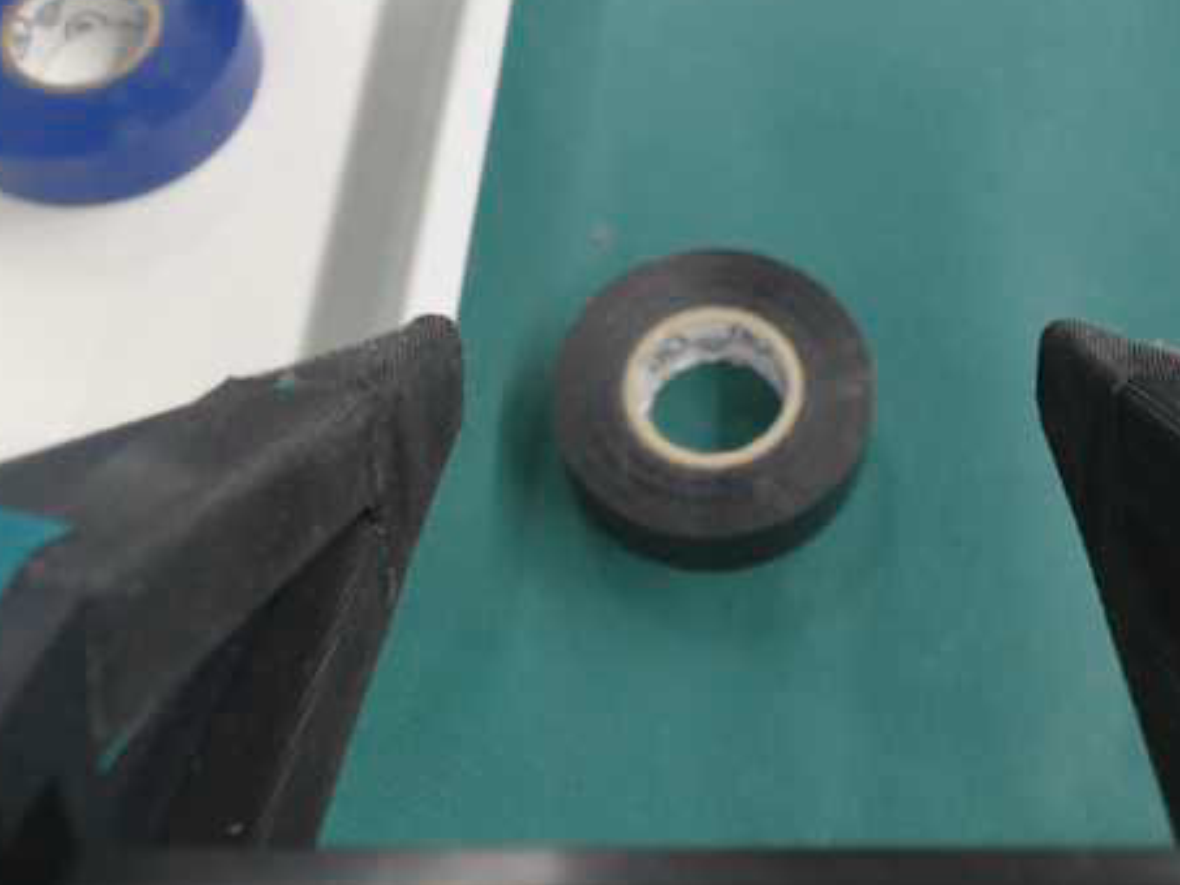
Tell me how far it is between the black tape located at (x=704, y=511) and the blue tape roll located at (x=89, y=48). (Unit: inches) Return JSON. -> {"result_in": 7.8}
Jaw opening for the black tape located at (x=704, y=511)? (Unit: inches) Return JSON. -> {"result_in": 2.5}
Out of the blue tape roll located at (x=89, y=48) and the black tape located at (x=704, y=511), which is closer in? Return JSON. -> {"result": "black tape"}
